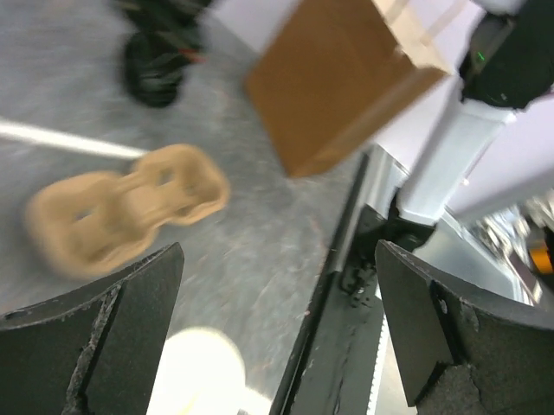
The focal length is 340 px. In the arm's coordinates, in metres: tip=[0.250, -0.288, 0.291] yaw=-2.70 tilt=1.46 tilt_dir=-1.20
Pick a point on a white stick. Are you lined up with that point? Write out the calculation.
White stick: at (16, 131)
Spot straight below the gripper: (145, 350)
Gap right in the picture ≈ -0.187 m
Gap up in the picture ≈ 0.212 m
Picture right, in the arm's axes = (cos(yaw), sin(yaw)) = (cos(-2.70), sin(-2.70)) = (-0.904, -0.427)
Picture up, in the arm's axes = (-sin(yaw), cos(yaw)) = (0.427, -0.904)
Move = gap right × picture right + gap up × picture up = -0.187 × (-0.904, -0.427) + 0.212 × (0.427, -0.904) = (0.260, -0.112) m
Goal = tip + move = (0.250, -0.288) + (0.260, -0.112) = (0.510, -0.400) m
Length of the move = √(0.260² + (-0.112)²) = 0.283 m
Lined up (within 0.02 m)? 0.283 ≥ 0.02, so no
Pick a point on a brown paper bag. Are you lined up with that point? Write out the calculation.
Brown paper bag: at (341, 69)
Spot straight below the gripper: (145, 350)
Gap right in the picture ≈ 0.152 m
Gap up in the picture ≈ 0.347 m
Picture right, in the arm's axes = (cos(yaw), sin(yaw)) = (cos(-2.70), sin(-2.70)) = (-0.904, -0.427)
Picture up, in the arm's axes = (-sin(yaw), cos(yaw)) = (0.427, -0.904)
Move = gap right × picture right + gap up × picture up = 0.152 × (-0.904, -0.427) + 0.347 × (0.427, -0.904) = (0.011, -0.379) m
Goal = tip + move = (0.250, -0.288) + (0.011, -0.379) = (0.261, -0.667) m
Length of the move = √(0.011² + (-0.379)²) = 0.379 m
Lined up (within 0.02 m)? 0.379 ≥ 0.02, so no
